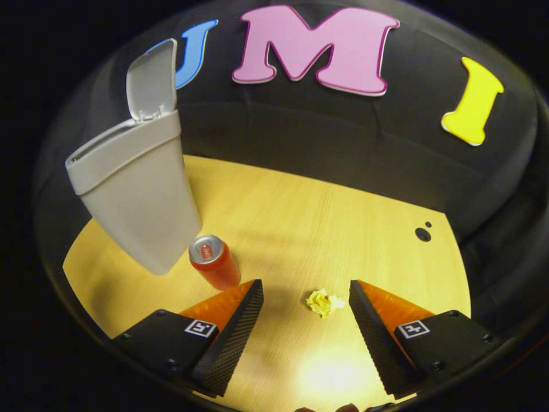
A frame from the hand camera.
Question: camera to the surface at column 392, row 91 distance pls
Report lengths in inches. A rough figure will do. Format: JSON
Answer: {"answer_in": 10}

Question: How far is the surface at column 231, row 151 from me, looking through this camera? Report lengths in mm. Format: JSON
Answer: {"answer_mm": 586}

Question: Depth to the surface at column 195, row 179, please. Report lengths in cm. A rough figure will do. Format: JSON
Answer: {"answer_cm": 55}

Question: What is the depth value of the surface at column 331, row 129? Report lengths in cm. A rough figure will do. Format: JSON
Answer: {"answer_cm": 41}

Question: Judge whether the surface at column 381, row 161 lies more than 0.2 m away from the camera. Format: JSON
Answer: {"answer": true}

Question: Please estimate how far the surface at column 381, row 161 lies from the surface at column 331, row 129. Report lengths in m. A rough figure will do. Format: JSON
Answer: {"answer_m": 0.17}

